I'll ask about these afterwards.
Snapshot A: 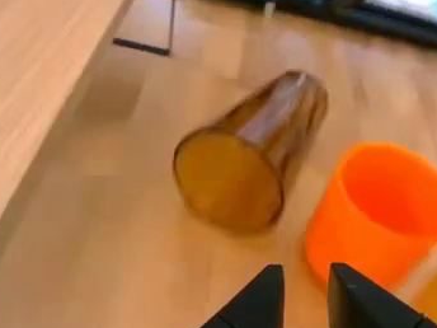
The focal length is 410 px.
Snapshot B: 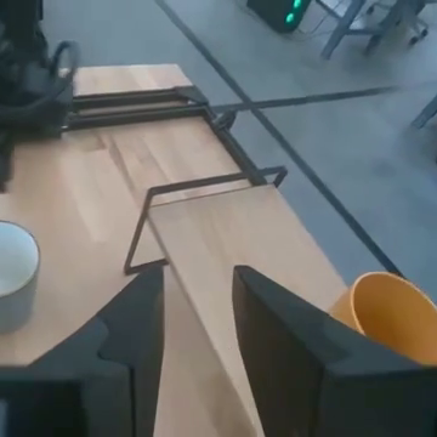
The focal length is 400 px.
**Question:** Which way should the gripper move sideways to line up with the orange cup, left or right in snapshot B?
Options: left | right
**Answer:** right

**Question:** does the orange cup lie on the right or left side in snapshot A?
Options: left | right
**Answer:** right

